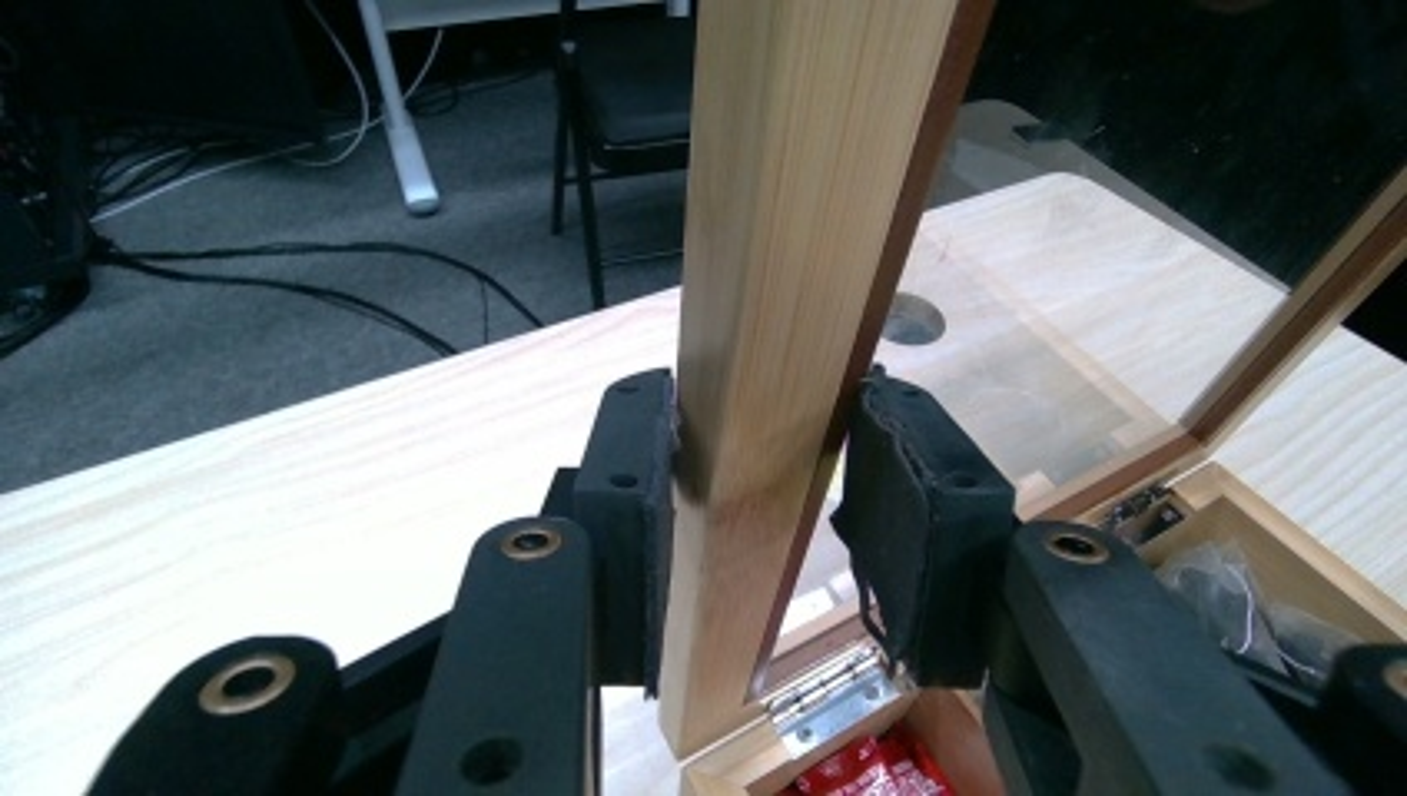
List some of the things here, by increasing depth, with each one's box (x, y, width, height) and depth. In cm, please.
clear plastic bag: [1268, 604, 93, 86]; 23.6 cm
clear plastic bag: [1155, 544, 133, 129]; 24.7 cm
black chair: [551, 0, 143, 308]; 109.7 cm

